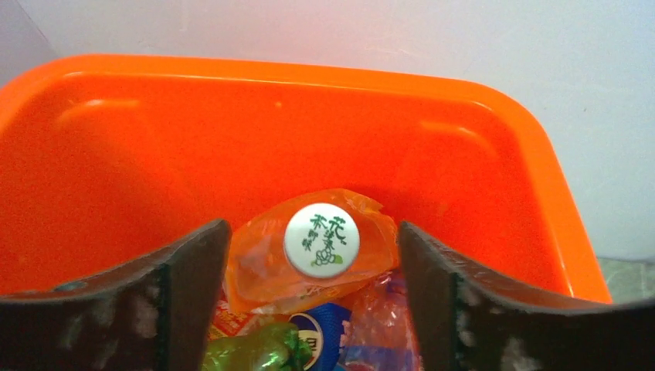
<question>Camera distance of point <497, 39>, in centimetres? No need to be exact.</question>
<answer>27cm</answer>
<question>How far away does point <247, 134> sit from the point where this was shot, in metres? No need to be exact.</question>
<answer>0.23m</answer>
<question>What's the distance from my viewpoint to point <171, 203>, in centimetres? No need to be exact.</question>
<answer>29cm</answer>
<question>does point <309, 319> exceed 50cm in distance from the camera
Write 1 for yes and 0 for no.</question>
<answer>0</answer>
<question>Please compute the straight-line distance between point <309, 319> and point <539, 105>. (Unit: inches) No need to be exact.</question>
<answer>11in</answer>
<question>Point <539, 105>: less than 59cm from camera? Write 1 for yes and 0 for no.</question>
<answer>1</answer>
